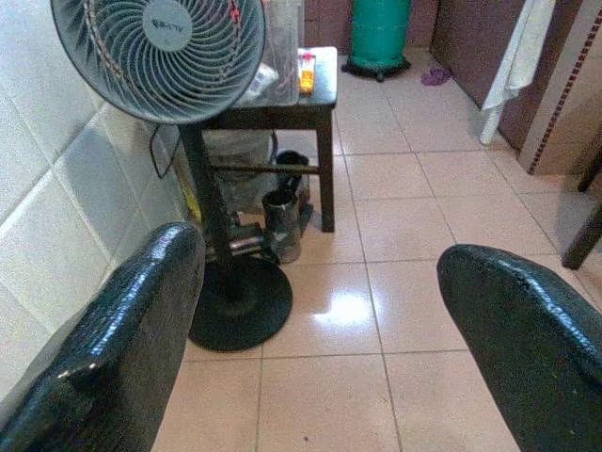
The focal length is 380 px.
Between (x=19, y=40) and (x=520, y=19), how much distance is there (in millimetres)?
1354

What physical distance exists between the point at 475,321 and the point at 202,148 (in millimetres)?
676

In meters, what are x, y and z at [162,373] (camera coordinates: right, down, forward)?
(-0.028, 0.029, 0.074)

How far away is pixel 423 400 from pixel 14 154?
860 millimetres

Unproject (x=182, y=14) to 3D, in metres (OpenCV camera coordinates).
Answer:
(-0.153, -0.264, 0.481)

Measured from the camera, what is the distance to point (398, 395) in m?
0.827

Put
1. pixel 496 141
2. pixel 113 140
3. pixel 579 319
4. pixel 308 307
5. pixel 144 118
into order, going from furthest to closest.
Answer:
pixel 496 141 → pixel 308 307 → pixel 113 140 → pixel 144 118 → pixel 579 319

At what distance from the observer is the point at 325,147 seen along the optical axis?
969 mm

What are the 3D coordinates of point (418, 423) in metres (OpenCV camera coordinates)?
(0.233, 0.408, 0.787)

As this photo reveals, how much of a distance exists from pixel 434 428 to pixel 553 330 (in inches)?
33.36

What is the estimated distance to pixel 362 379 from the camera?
2.802 feet

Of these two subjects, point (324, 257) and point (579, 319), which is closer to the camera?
point (579, 319)

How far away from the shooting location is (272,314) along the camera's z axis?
0.948 meters

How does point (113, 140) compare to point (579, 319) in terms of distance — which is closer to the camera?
point (579, 319)

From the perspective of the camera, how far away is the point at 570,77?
1.142 m

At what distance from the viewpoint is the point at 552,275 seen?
0.073m

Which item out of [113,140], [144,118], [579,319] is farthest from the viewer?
[113,140]

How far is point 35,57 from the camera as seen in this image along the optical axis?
22.94 inches

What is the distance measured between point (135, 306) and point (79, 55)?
1.732 ft

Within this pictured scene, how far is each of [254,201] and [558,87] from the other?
100.8 cm

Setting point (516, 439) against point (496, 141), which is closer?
point (516, 439)

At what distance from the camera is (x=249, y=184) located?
1.152 metres

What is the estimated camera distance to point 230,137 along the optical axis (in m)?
0.989
